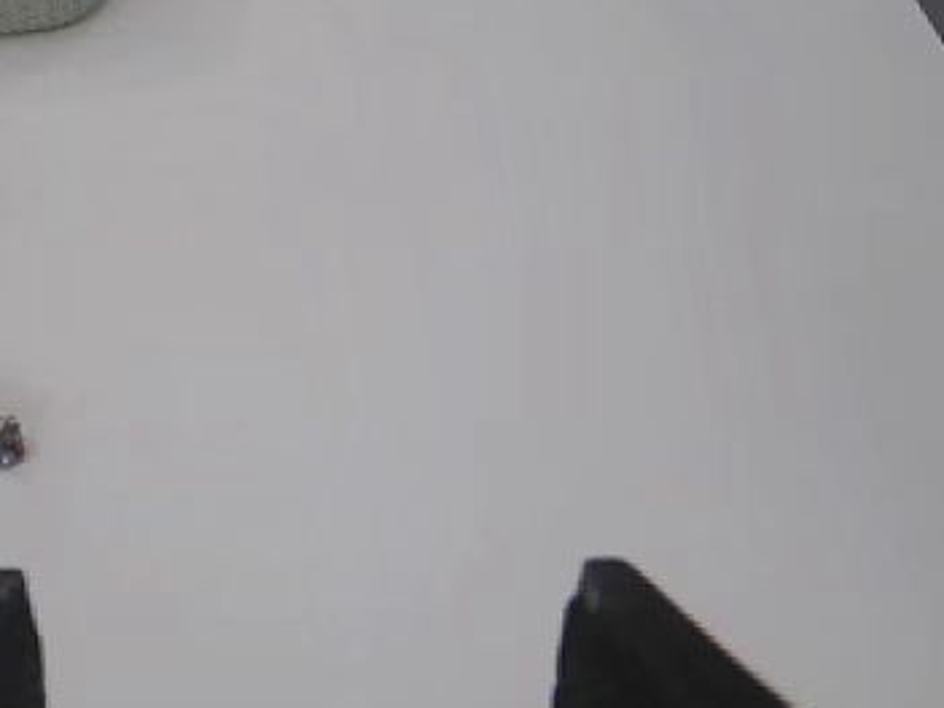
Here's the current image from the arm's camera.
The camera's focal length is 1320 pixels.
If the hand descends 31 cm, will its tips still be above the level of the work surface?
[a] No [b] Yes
a
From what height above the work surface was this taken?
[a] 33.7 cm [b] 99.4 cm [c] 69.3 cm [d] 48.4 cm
a
